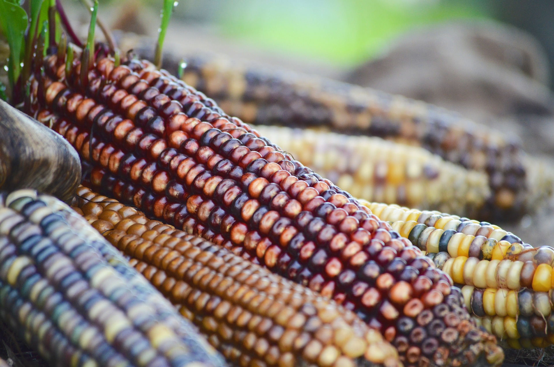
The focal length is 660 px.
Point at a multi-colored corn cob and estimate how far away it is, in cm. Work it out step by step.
Location: (385, 169)
Opposite edges: (255, 127), (486, 197)
Apparent size = sqrt((486 - 255)^2 + (197 - 127)^2) = 241 px
Physical size: about 11.0 cm
Depth = focal length * physical size / apparent size = 660 * 11.0 / 241 = 30.1 cm
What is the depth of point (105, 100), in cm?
21.8
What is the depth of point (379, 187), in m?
0.297
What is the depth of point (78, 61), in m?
0.225
